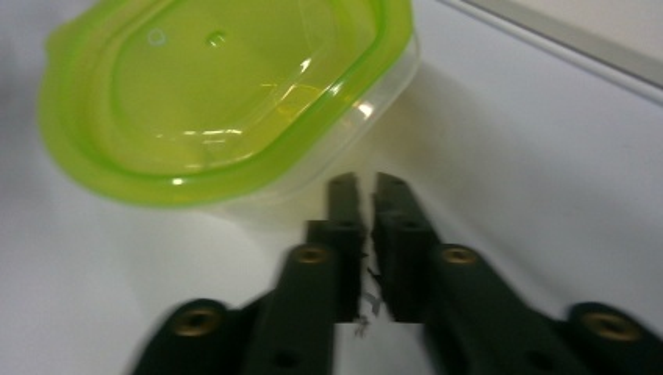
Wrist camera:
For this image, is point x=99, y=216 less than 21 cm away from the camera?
Yep

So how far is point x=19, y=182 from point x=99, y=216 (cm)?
Around 6.2 cm

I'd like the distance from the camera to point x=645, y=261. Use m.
Around 0.103 m

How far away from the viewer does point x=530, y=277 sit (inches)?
Around 4.2 in

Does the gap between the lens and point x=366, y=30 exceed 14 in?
Nope

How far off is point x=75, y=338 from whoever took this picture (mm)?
Around 129 mm

